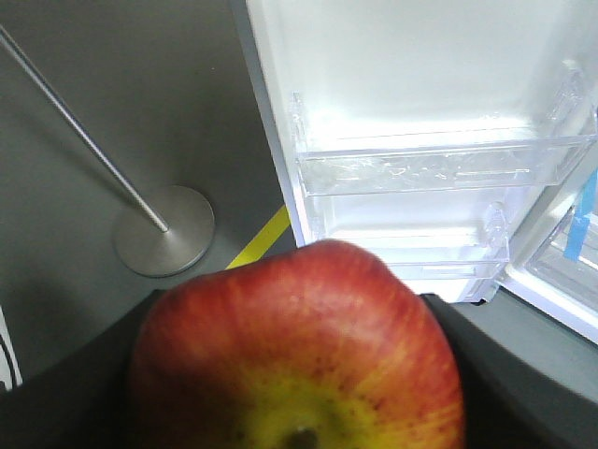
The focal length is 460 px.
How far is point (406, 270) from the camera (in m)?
0.718
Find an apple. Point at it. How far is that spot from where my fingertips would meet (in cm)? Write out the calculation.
Where the fingertips would meet: at (299, 323), depth ≈ 12.0 cm
Apple: at (304, 348), depth ≈ 8.1 cm
Ahead = object depth - fingertip depth = 8.1 - 12.0 = -3.9 cm
Right of the fingertips ≈ 0.1 cm
Down from the fingertips ≈ -0.5 cm
Straight-line distance = √(ahead² + right² + down²) = √((-3.9)² + 0.1² + (-0.5)²) = 3.9 cm
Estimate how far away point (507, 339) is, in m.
1.030
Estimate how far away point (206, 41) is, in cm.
166.9
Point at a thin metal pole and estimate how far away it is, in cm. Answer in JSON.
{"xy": [47, 89], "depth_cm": 82.5}
